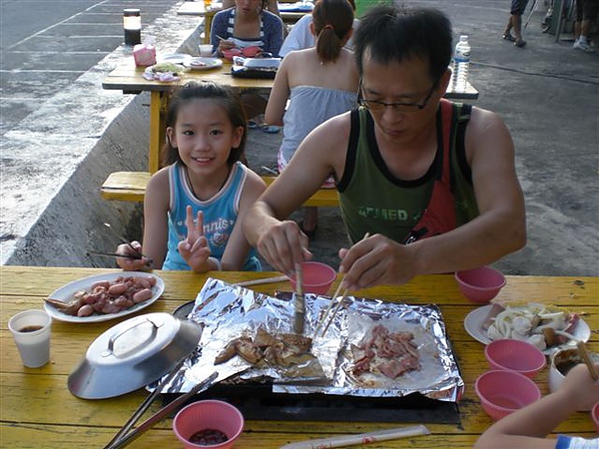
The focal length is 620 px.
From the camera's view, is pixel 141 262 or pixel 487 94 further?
pixel 487 94

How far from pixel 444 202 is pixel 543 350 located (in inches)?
27.2

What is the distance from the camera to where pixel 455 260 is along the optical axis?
1.80m

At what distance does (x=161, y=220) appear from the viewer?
97.7 inches

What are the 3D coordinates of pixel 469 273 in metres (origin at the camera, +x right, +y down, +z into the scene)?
(0.53, 0.15, 1.91)

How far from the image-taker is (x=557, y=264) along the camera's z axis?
4219 millimetres

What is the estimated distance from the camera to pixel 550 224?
15.7ft

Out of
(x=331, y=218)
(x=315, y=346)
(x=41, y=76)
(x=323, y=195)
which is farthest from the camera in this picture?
(x=41, y=76)

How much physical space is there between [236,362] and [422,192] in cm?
98

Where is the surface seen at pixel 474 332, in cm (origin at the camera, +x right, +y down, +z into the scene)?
(48, 30, 170)

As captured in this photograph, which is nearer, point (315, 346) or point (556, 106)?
point (315, 346)

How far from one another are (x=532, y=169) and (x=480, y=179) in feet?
13.9

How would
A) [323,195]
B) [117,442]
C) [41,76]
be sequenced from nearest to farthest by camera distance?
[117,442], [323,195], [41,76]

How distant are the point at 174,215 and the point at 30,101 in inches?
201

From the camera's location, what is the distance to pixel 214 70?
4973 mm

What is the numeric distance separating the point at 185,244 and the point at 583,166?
16.7ft

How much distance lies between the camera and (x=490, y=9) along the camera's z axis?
15555 mm

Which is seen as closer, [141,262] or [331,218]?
[141,262]

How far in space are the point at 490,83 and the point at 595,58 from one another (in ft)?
9.25

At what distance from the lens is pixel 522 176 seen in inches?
227

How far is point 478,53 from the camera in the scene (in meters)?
10.8

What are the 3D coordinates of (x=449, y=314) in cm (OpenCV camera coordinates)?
(44, 26, 180)

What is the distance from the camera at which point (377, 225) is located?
2293mm
